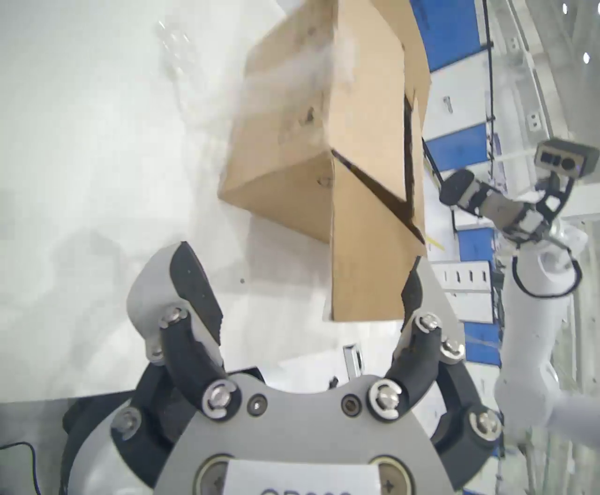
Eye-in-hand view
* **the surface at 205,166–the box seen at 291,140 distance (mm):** 121
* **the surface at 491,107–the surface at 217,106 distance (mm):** 4280
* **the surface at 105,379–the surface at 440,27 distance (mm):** 3294
